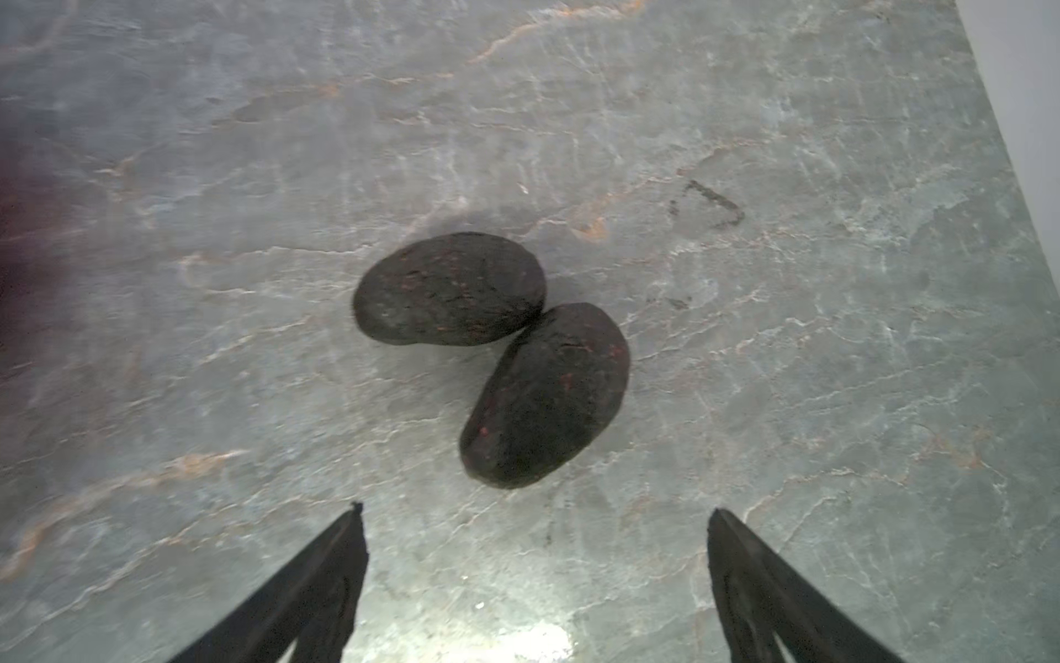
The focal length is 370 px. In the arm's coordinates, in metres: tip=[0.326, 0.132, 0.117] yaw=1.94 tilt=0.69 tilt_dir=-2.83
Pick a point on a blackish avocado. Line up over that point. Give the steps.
Blackish avocado: pixel (550, 399)
Spot straight below the gripper: (522, 482)
Error right in the image ≈ 0.011 m
Error up in the image ≈ 0.032 m
Image right, in the arm's axes = (cos(yaw), sin(yaw)) = (cos(1.94), sin(1.94)) = (-0.361, 0.933)
Image up, in the arm's axes = (-sin(yaw), cos(yaw)) = (-0.933, -0.361)
Move = error right × image right + error up × image up = 0.011 × (-0.361, 0.933) + 0.032 × (-0.933, -0.361) = (-0.034, -0.001) m
Goal = tip + move = (0.326, 0.132) + (-0.034, -0.001) = (0.292, 0.131) m
Distance to move = √((-0.034)² + (-0.001)²) = 0.034 m
Already lined up (within 0.02 m)? 0.034 ≥ 0.02, so no
